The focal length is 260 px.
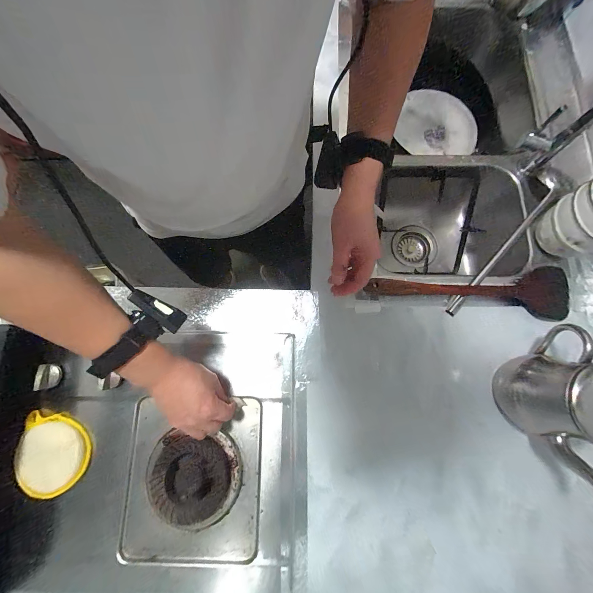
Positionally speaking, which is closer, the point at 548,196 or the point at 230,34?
the point at 230,34

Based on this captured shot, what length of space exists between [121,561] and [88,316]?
1.313ft

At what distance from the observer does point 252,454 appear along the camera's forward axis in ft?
1.395

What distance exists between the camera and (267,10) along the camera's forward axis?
0.169 m

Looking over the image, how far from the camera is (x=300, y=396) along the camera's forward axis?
446mm

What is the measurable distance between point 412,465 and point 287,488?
207 mm

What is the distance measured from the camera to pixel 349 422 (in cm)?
44.2

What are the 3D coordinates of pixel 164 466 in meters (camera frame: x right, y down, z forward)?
(-0.205, 0.263, 0.403)

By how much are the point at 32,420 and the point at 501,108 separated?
1196mm

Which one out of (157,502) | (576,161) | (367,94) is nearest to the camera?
(367,94)

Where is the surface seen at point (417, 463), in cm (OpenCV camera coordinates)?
(20.0, 27.5, 42.9)

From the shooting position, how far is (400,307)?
47.8 centimetres

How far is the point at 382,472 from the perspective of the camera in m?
0.427

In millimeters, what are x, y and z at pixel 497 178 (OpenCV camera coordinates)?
(433, -255, 561)

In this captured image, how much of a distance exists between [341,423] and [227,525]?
9.28 inches

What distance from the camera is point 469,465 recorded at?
42.8 cm

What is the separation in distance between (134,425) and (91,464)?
8.2 centimetres

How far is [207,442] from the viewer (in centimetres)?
41.8

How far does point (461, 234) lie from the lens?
0.617m

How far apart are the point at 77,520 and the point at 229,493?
0.805 ft

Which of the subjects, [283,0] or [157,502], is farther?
[157,502]

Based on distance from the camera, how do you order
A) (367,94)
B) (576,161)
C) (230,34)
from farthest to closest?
(576,161), (367,94), (230,34)

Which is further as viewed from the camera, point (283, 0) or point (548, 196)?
point (548, 196)
